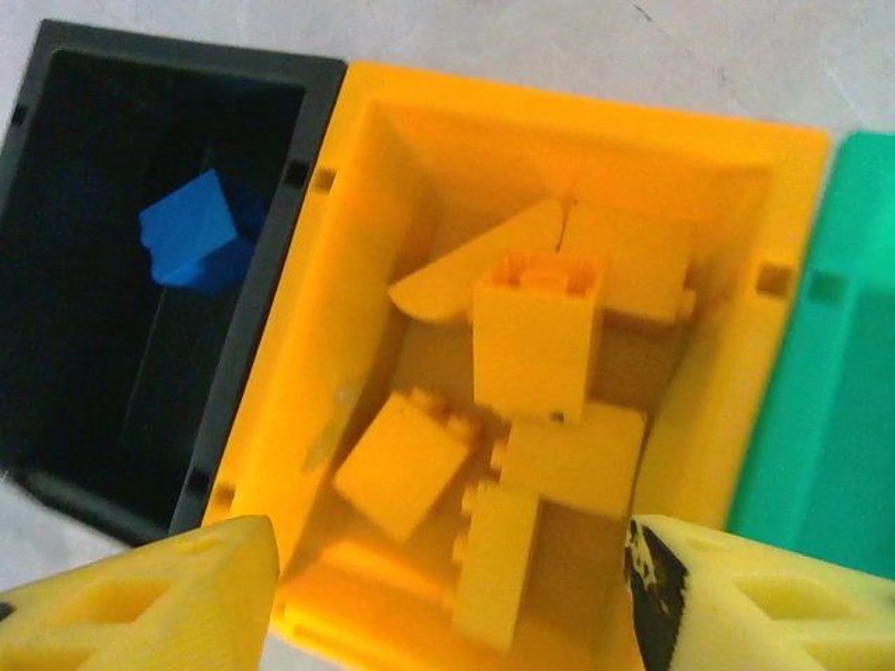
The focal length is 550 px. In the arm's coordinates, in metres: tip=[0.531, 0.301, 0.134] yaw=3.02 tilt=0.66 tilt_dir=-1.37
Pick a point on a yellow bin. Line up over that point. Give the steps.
Yellow bin: at (337, 280)
Going straight down, the gripper lands at: (512, 491)
Error right in the image ≈ -0.043 m
Error up in the image ≈ 0.061 m
Image right, in the arm's axes = (cos(yaw), sin(yaw)) = (cos(3.02), sin(3.02)) = (-0.993, 0.121)
Image up, in the arm's axes = (-sin(yaw), cos(yaw)) = (-0.121, -0.993)
Move = error right × image right + error up × image up = -0.043 × (-0.993, 0.121) + 0.061 × (-0.121, -0.993) = (0.035, -0.066) m
Target = tip + move = (0.531, 0.301) + (0.035, -0.066) = (0.566, 0.235) m
Distance to move = √(0.035² + (-0.066)²) = 0.075 m
Lined up before moving (within 0.02 m)? 0.075 ≥ 0.02, so no
